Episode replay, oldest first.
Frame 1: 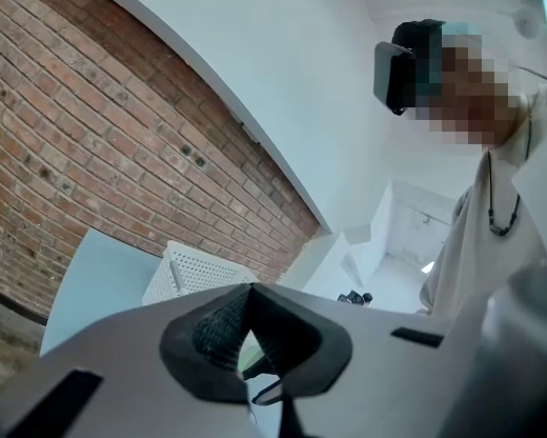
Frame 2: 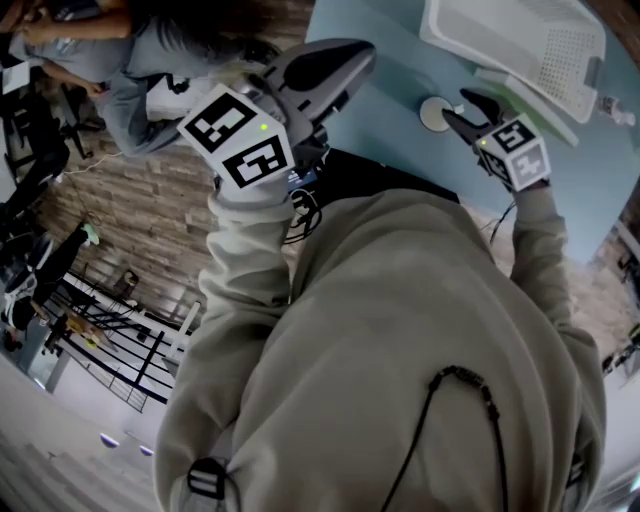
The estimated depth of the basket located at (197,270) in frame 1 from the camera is 44.7 cm.
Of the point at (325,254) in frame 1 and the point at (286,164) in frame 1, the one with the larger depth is the point at (325,254) in frame 1.
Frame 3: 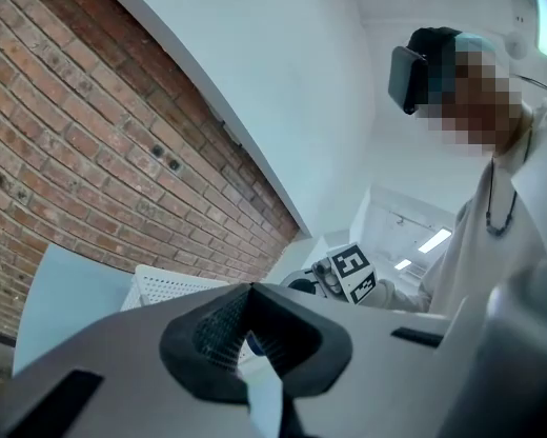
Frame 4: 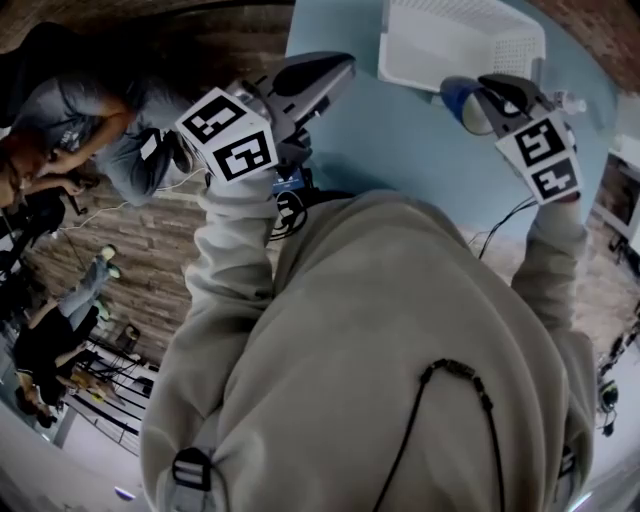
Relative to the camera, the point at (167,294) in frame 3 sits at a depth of 34.4 cm.
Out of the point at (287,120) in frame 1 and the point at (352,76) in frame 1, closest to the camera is the point at (287,120) in frame 1.
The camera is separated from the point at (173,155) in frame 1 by 47.2 cm.
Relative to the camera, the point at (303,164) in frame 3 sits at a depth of 77.5 cm.
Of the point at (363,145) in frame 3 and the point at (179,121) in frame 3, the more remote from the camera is the point at (363,145) in frame 3.
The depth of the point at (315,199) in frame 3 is 102.6 cm.
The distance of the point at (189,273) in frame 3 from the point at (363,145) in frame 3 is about 186.8 cm.
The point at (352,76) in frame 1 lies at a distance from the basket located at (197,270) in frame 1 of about 131.7 cm.
